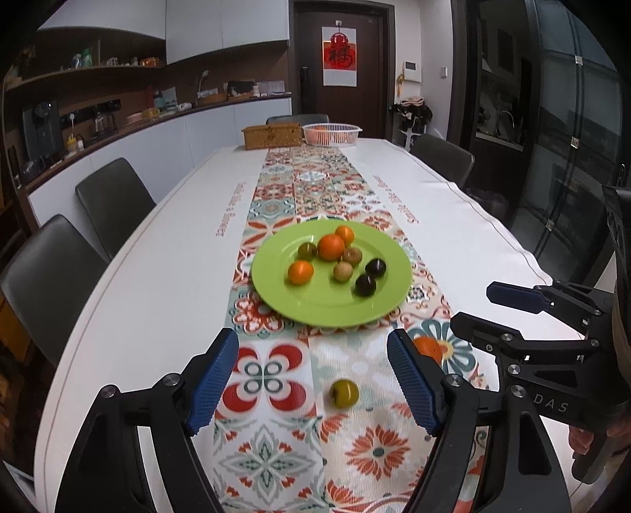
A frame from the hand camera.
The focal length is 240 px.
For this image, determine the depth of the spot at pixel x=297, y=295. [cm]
29.9 cm
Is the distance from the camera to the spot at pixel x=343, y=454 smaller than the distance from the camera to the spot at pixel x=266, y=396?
yes
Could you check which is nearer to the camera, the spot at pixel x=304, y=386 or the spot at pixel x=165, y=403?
the spot at pixel x=165, y=403
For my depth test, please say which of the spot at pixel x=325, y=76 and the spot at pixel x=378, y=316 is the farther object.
the spot at pixel x=325, y=76
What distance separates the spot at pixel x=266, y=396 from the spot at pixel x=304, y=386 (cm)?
3.8 cm
